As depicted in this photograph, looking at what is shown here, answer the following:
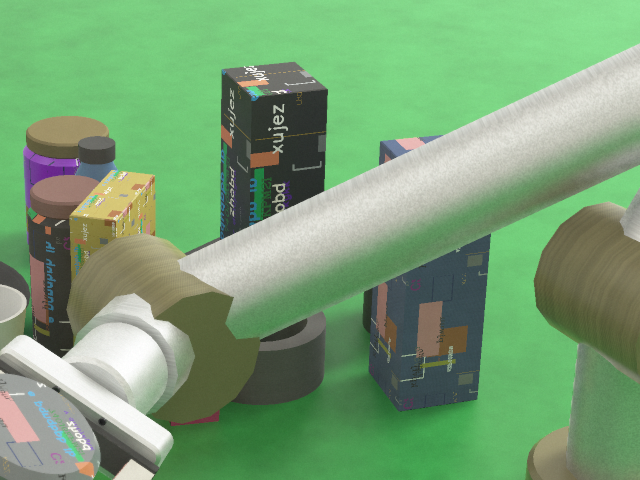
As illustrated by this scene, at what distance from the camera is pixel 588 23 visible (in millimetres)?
2265

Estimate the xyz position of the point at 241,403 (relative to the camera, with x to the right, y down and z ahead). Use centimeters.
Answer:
(-6.2, 12.8, 131.1)

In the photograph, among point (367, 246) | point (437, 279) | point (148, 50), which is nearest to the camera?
point (367, 246)

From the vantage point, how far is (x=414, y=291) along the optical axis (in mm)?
1266

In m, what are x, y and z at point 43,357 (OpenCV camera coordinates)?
(-0.169, 0.072, 1.024)

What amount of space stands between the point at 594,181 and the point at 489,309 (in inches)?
14.83

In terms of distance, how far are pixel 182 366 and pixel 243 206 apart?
302mm

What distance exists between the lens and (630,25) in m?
2.26

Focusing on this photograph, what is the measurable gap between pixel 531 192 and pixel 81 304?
319mm

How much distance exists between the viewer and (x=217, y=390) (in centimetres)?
114.1

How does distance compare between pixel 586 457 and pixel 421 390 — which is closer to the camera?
pixel 586 457

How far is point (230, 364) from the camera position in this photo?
44.81 inches

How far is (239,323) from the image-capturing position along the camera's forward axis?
1.12 m

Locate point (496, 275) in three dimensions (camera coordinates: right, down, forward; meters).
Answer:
(0.162, 0.033, 1.538)

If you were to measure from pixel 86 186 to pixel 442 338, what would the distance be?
0.992 feet

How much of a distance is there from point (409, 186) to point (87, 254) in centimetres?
25.7

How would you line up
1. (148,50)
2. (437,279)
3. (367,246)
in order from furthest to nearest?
(148,50) > (437,279) > (367,246)

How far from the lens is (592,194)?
1.72 meters

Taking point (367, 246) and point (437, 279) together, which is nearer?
point (367, 246)

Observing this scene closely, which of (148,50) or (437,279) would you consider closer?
(437,279)

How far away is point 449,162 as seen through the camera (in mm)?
1104

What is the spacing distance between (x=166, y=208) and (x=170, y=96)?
0.33 meters

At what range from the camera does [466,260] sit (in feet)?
4.17
